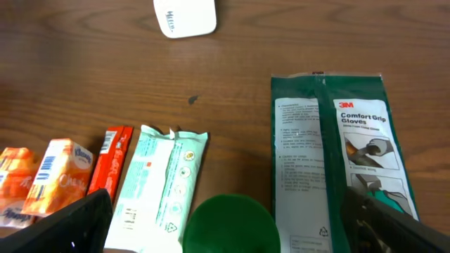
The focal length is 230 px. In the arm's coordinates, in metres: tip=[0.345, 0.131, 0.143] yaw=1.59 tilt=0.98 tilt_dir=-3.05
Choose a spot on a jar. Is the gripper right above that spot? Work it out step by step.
Jar: pixel (232, 228)
Going straight down, the gripper lands at: (233, 229)
Gap right in the image ~ 0.000 m
Gap up in the image ~ 0.001 m
Image right, in the arm's axes = (cos(yaw), sin(yaw)) = (cos(1.59), sin(1.59)) = (-0.019, 1.000)
Image up, in the arm's axes = (-sin(yaw), cos(yaw)) = (-1.000, -0.019)
Move = gap right * image right + gap up * image up = 0.000 * (-0.019, 1.000) + 0.001 * (-1.000, -0.019) = (-0.001, 0.000) m
Goal = tip + move = (0.345, 0.131) + (-0.001, 0.000) = (0.344, 0.131) m
Length of the move = sqrt((-0.001)**2 + 0.000**2) = 0.001 m
Lined up (within 0.02 m)? 0.001 < 0.02, so yes
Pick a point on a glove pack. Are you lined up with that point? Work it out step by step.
Glove pack: pixel (330, 161)
Going straight down, the gripper lands at: (233, 229)
Gap right in the image ~ 0.098 m
Gap up in the image ~ 0.071 m
Image right, in the arm's axes = (cos(yaw), sin(yaw)) = (cos(1.59), sin(1.59)) = (-0.019, 1.000)
Image up, in the arm's axes = (-sin(yaw), cos(yaw)) = (-1.000, -0.019)
Move = gap right * image right + gap up * image up = 0.098 * (-0.019, 1.000) + 0.071 * (-1.000, -0.019) = (-0.073, 0.097) m
Goal = tip + move = (0.345, 0.131) + (-0.073, 0.097) = (0.272, 0.228) m
Length of the move = sqrt((-0.073)**2 + 0.097**2) = 0.121 m
Lined up (within 0.02 m)? 0.121 >= 0.02, so no
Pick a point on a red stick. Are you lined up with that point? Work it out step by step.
Red stick: pixel (113, 165)
Going straight down, the gripper lands at: (233, 229)
Gap right in the image ~ -0.144 m
Gap up in the image ~ 0.077 m
Image right, in the arm's axes = (cos(yaw), sin(yaw)) = (cos(1.59), sin(1.59)) = (-0.019, 1.000)
Image up, in the arm's axes = (-sin(yaw), cos(yaw)) = (-1.000, -0.019)
Move = gap right * image right + gap up * image up = -0.144 * (-0.019, 1.000) + 0.077 * (-1.000, -0.019) = (-0.074, -0.145) m
Goal = tip + move = (0.345, 0.131) + (-0.074, -0.145) = (0.271, -0.014) m
Length of the move = sqrt((-0.074)**2 + (-0.145)**2) = 0.163 m
Lined up (within 0.02 m)? 0.163 >= 0.02, so no
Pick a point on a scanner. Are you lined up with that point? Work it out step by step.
Scanner: pixel (184, 17)
Going straight down, the gripper lands at: (233, 229)
Gap right in the image ~ -0.071 m
Gap up in the image ~ 0.296 m
Image right, in the arm's axes = (cos(yaw), sin(yaw)) = (cos(1.59), sin(1.59)) = (-0.019, 1.000)
Image up, in the arm's axes = (-sin(yaw), cos(yaw)) = (-1.000, -0.019)
Move = gap right * image right + gap up * image up = -0.071 * (-0.019, 1.000) + 0.296 * (-1.000, -0.019) = (-0.295, -0.077) m
Goal = tip + move = (0.345, 0.131) + (-0.295, -0.077) = (0.050, 0.054) m
Length of the move = sqrt((-0.295)**2 + (-0.077)**2) = 0.305 m
Lined up (within 0.02 m)? 0.305 >= 0.02, so no
